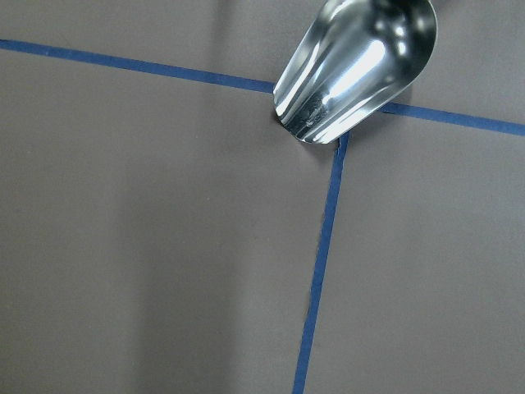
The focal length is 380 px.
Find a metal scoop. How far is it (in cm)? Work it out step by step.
Pixel: (361, 58)
Edges: (305, 33), (400, 92)
Size in the image = √((400 - 305)² + (92 - 33)²) = 112 px
Real size ≈ 9.5 cm
Depth = focal length × real size / size in the image = 380 × 9.5 / 112 = 32.2 cm
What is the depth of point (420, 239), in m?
0.35
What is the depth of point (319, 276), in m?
0.35
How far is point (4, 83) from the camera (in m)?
0.36
